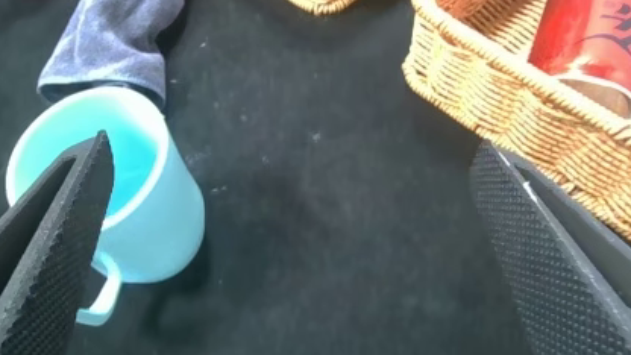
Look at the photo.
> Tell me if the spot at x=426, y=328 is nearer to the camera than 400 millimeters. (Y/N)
Y
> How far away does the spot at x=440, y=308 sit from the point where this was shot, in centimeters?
26.3 centimeters
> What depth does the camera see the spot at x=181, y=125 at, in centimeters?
33.7 centimeters
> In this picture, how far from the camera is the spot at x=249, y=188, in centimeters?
30.8 centimeters
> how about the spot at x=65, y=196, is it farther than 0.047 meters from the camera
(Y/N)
Y
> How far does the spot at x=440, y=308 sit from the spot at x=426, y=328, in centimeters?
1.3 centimeters
